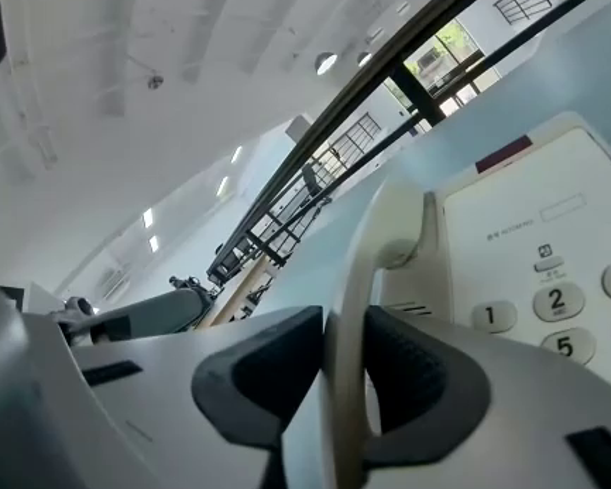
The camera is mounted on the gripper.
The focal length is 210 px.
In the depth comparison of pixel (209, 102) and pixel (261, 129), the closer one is pixel (209, 102).
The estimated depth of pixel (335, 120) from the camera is 2.3 ft.
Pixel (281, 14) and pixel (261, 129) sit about 8.4 ft from each other.
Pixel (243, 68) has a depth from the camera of 12.7 ft.
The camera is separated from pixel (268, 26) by 10.0 ft.
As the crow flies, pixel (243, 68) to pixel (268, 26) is 3.7 ft.
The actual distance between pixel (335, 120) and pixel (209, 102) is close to 14.0 ft.
